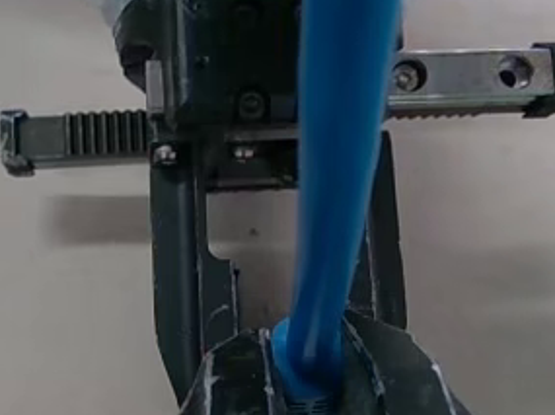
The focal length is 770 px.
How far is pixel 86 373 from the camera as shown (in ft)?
0.490

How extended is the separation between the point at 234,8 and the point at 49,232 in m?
0.072

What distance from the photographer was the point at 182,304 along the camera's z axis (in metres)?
0.131

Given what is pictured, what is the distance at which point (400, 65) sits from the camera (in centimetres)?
14.1

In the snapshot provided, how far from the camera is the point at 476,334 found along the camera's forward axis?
163mm

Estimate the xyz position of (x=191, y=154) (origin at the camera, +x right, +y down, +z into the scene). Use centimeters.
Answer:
(-1.5, -0.9, 13.4)

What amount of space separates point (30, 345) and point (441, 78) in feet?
0.310

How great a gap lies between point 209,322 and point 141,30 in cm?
5.0

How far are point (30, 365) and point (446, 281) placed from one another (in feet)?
0.293

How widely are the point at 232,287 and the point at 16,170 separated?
52mm

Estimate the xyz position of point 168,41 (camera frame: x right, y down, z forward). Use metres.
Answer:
(-0.017, -0.026, 0.121)

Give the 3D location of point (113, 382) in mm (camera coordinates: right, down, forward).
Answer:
(-32, 35, 149)

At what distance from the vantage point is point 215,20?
0.120 m

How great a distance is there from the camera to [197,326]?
0.130 meters

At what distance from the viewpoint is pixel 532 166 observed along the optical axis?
188mm

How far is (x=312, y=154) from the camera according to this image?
6.4 cm

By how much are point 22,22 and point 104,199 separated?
2.33 inches

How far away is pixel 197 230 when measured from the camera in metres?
0.134
